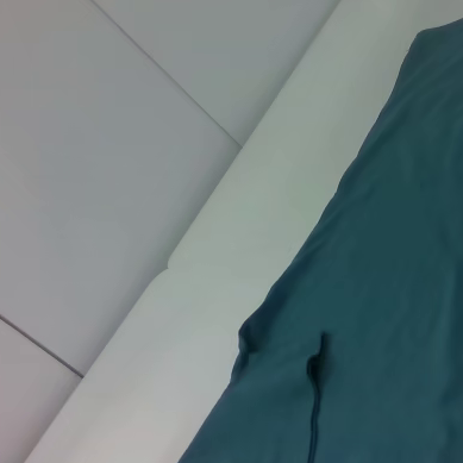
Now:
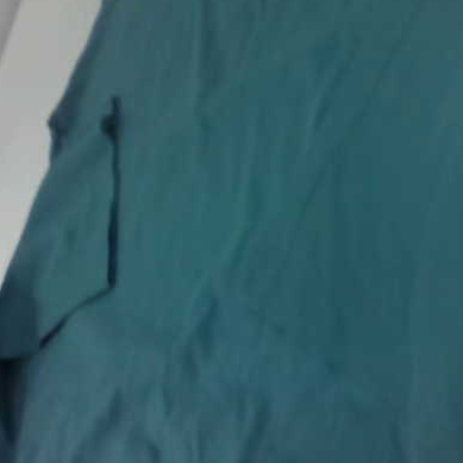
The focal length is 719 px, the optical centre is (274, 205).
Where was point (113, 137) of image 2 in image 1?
[316, 382]
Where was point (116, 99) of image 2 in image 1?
[325, 335]
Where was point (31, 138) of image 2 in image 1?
[209, 331]
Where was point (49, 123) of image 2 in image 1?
[240, 332]
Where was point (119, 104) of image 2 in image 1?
[328, 342]
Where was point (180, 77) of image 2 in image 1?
[418, 350]
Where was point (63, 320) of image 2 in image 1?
out of view
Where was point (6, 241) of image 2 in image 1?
[158, 443]
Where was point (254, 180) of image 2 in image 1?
out of view
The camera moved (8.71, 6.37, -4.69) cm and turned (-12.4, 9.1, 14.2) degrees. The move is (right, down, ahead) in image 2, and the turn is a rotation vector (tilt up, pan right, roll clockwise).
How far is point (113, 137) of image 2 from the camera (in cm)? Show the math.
Match in image 1: (316, 382)
Lens distortion: small
Corrected for the turn = (316, 382) rotated by (12.4, -9.1, -14.2) degrees = (225, 223)
Shift in x = 225 − 113 = 112 px
Pixels from centre = 225 − 274 = -49 px
Depth = (focal length × move right − pixels from centre × move ahead) / shift = (719 × 8.71 − (-49) × (-4.69)) / 112 = (6262.49 − 229.81) / 112 = 6032.68 / 112 = 53.9 cm
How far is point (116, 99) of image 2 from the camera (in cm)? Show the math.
Match in image 1: (325, 335)
Lens distortion: small
Corrected for the turn = (325, 335) rotated by (12.4, -9.1, -14.2) degrees = (222, 177)
Shift in x = 222 − 116 = 106 px
Pixels from centre = 222 − 274 = -52 px
Depth = (focal length × move right − pixels from centre × move ahead) / shift = (719 × 8.71 − (-52) × (-4.69)) / 106 = (6262.49 − 243.88) / 106 = 6018.61 / 106 = 56.8 cm
